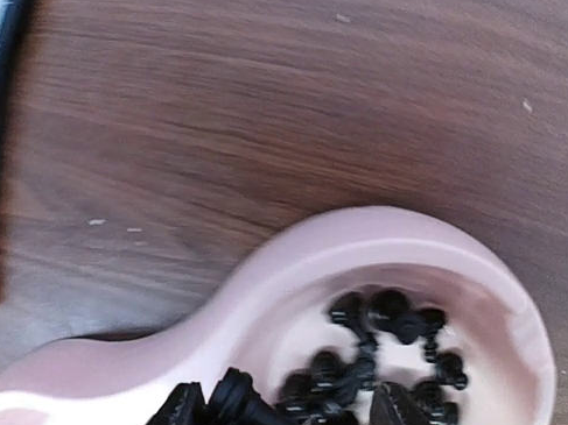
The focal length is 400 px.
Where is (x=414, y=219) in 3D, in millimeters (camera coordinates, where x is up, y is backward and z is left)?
(-3, -152, -52)

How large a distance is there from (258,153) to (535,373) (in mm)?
152

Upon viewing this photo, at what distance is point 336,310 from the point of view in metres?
0.163

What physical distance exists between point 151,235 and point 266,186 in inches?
2.37

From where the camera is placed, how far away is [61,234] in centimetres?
18.6

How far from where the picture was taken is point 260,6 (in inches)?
7.36

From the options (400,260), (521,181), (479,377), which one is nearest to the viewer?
(400,260)

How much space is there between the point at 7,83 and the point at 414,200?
238mm

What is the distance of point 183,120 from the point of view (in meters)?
0.185

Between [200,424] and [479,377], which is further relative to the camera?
[479,377]

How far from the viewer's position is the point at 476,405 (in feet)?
0.485

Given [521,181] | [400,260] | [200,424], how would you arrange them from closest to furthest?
[200,424]
[400,260]
[521,181]

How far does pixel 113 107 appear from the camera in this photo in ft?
0.617

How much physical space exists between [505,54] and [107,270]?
236mm

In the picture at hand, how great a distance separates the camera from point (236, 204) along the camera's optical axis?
0.593 ft

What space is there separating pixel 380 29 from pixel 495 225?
0.113m

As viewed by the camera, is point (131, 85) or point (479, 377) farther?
point (131, 85)

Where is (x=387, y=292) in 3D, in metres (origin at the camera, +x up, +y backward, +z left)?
(-0.035, -0.165, -0.045)

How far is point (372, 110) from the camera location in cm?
18.0

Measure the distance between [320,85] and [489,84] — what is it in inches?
3.48

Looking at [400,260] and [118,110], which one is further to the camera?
[118,110]

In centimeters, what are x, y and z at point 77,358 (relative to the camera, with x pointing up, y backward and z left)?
(-7.0, -16.1, 9.7)

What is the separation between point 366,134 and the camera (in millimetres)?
179
